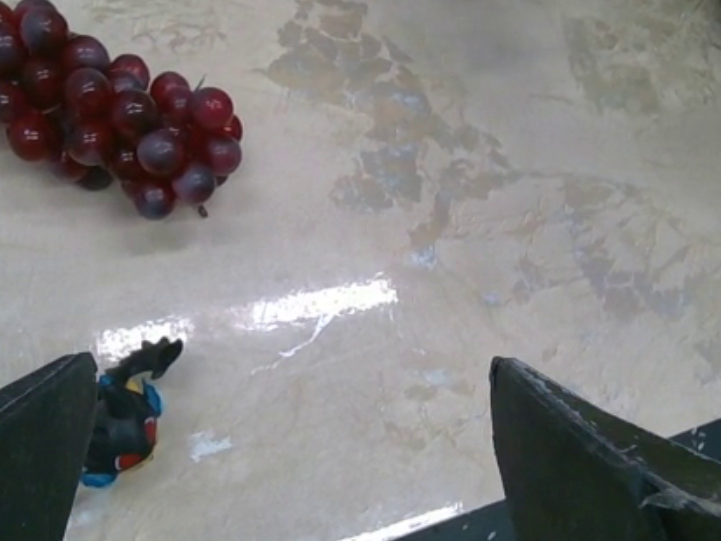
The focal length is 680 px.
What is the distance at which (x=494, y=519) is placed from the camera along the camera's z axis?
1.210 ft

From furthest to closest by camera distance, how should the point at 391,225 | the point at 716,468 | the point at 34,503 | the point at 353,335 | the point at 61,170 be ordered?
the point at 391,225
the point at 353,335
the point at 61,170
the point at 34,503
the point at 716,468

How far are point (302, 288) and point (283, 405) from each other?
0.06 metres

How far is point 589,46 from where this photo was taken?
49.9 centimetres

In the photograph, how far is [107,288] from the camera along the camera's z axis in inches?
12.89

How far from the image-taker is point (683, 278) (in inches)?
18.40

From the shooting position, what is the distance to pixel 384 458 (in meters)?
0.36

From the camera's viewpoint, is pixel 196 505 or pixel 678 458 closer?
pixel 678 458

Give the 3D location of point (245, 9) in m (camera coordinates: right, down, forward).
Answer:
(-0.069, -0.156, 0.402)

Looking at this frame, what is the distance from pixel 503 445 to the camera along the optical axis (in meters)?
0.14

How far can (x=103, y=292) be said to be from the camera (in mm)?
327

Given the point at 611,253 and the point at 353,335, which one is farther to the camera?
the point at 611,253

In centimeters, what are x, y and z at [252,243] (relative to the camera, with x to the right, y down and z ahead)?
(-5.8, -1.4, 36.2)

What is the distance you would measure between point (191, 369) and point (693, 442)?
1.026 feet

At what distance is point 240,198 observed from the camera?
367 millimetres

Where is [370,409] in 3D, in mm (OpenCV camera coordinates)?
(5, 73, 361)

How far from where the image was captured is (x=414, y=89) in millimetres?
431

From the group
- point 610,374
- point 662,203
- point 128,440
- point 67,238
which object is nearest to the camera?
point 128,440

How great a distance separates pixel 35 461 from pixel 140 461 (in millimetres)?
161

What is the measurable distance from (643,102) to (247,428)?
0.37m

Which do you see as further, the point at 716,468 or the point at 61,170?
the point at 61,170

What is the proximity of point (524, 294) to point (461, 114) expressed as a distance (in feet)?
0.40

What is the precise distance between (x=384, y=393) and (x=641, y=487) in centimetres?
28.6
